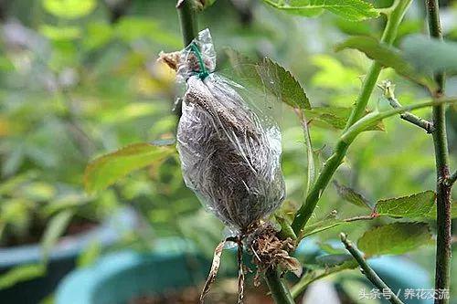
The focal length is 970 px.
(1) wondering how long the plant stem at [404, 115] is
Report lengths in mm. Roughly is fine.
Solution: 35
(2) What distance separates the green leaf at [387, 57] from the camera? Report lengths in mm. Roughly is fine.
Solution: 415
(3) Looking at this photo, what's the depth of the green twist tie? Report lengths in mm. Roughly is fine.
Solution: 515
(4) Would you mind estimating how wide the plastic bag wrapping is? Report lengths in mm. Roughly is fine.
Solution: 52
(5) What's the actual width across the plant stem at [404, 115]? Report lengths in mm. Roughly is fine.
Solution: 6
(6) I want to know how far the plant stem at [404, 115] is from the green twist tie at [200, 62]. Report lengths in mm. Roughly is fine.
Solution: 111
